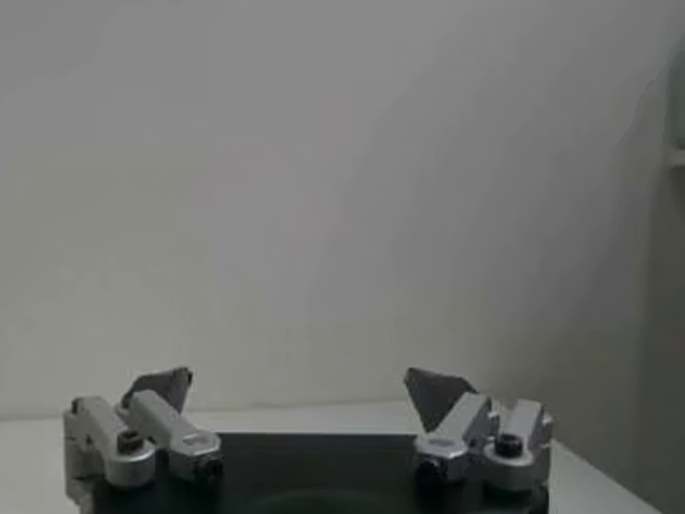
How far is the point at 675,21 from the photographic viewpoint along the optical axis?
71.3cm

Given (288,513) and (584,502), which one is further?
(584,502)

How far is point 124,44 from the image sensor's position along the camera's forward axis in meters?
0.58

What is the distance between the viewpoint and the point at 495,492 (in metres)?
0.15

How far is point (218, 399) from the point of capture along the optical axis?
636 mm

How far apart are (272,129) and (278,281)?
0.550ft

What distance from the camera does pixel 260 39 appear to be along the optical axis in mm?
606

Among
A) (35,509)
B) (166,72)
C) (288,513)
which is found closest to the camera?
(288,513)

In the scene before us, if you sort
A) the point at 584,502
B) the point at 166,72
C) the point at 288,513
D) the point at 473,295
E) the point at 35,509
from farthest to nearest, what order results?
the point at 473,295
the point at 166,72
the point at 584,502
the point at 35,509
the point at 288,513

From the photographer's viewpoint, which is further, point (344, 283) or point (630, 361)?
point (630, 361)

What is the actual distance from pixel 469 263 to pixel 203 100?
1.170 feet

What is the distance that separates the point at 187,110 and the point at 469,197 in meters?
0.34

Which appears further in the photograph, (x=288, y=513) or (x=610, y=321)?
(x=610, y=321)

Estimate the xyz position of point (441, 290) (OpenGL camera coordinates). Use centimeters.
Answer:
(11.2, -3.8, -68.4)

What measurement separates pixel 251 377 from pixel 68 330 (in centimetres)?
20.8

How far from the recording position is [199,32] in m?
0.59

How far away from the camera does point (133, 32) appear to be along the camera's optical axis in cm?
57.7

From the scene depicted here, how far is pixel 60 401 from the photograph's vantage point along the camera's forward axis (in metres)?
0.60

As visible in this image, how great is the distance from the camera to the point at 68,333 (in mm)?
592

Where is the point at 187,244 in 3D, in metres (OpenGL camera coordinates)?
(-0.171, 0.013, -0.611)

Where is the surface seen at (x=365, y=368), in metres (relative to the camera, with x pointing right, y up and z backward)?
(0.024, -0.129, -0.672)

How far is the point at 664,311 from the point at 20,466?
2.440 feet

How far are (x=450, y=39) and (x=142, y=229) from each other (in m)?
0.40
